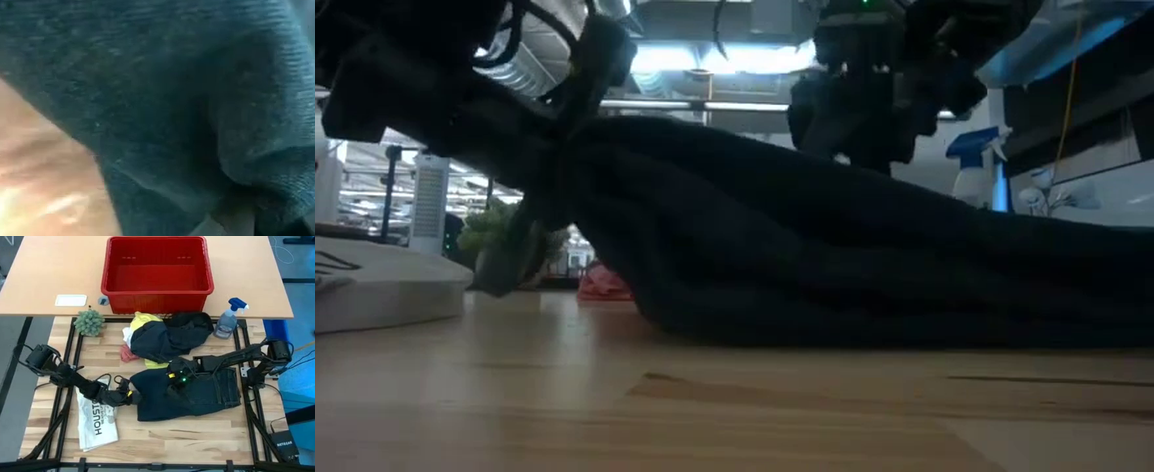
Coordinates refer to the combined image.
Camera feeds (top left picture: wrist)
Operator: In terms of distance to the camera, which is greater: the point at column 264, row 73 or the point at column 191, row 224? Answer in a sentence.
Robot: Of the point at column 264, row 73 and the point at column 191, row 224, the more remote from the camera is the point at column 191, row 224.
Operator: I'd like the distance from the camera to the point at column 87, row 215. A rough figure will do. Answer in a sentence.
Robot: From the lens, the point at column 87, row 215 is about 13 centimeters away.
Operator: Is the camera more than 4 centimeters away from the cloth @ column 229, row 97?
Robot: Yes
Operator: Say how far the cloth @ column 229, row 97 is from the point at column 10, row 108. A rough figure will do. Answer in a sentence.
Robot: The 3D distance between the cloth @ column 229, row 97 and the point at column 10, row 108 comes to 7 centimeters.
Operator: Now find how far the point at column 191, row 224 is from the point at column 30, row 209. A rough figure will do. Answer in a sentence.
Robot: Going straight from the point at column 30, row 209 to the point at column 191, row 224 covers 5 centimeters.
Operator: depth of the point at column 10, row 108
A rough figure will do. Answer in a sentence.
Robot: The point at column 10, row 108 lies at roughly 11 centimeters from the camera.
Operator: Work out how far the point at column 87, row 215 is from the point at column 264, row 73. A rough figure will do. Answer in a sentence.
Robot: The straight-line distance between the point at column 87, row 215 and the point at column 264, row 73 is 9 centimeters.
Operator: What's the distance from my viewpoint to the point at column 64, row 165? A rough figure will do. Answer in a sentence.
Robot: The point at column 64, row 165 lies at roughly 12 centimeters from the camera.
